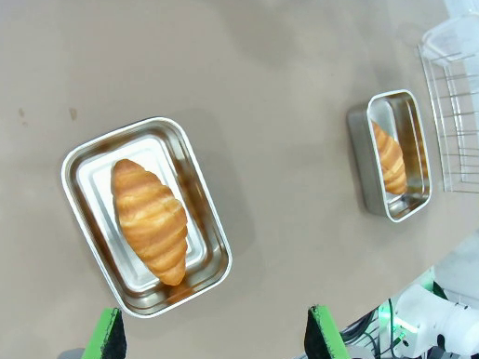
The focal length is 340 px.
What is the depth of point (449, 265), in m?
0.76
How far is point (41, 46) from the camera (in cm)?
30.6
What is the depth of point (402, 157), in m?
0.44
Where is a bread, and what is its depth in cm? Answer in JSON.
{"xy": [152, 217], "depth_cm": 32.8}
